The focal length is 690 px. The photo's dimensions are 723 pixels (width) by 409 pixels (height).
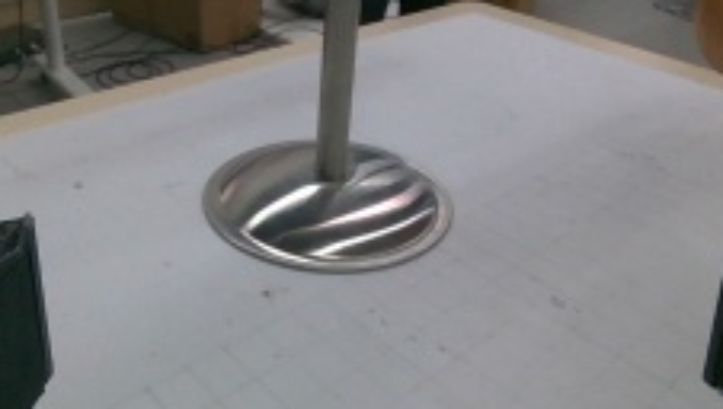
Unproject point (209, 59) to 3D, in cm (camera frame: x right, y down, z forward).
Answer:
(-51.2, -48.8, 229.0)

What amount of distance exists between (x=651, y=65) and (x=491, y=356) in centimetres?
47.2

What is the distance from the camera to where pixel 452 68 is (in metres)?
0.636

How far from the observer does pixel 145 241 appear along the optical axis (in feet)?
1.207

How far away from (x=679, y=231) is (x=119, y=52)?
2.156m

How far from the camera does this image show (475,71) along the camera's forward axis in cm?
63.0

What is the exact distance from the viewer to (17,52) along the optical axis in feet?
6.832

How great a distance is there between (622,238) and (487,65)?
27.9cm

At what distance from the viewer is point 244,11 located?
7.855 feet

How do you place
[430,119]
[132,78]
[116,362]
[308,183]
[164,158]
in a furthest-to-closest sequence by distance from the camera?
[132,78] → [430,119] → [164,158] → [308,183] → [116,362]

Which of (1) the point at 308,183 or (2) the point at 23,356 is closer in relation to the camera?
(2) the point at 23,356

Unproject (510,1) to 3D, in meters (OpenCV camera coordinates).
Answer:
(0.567, -0.785, 2.728)

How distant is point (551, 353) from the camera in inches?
12.75

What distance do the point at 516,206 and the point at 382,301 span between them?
13.3 cm

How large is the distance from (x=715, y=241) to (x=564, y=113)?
0.580 feet

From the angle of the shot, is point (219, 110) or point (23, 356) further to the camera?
point (219, 110)

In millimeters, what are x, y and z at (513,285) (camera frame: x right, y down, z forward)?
(78, 42, 365)

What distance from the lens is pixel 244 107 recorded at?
0.527 metres

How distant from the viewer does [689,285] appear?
14.96 inches

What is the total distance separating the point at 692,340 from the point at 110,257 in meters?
0.291

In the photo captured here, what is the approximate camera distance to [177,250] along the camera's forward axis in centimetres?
36.3

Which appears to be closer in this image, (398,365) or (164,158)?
(398,365)

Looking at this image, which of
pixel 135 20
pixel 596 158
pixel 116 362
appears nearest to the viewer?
pixel 116 362
